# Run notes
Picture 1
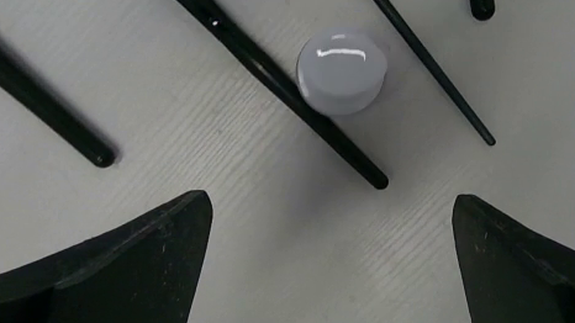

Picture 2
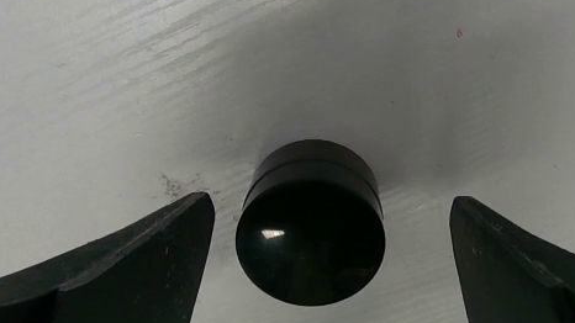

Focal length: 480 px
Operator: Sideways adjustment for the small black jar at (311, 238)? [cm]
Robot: left by 0.5cm
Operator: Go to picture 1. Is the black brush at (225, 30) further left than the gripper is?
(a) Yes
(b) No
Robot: a
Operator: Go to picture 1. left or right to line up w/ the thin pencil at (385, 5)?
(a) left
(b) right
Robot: b
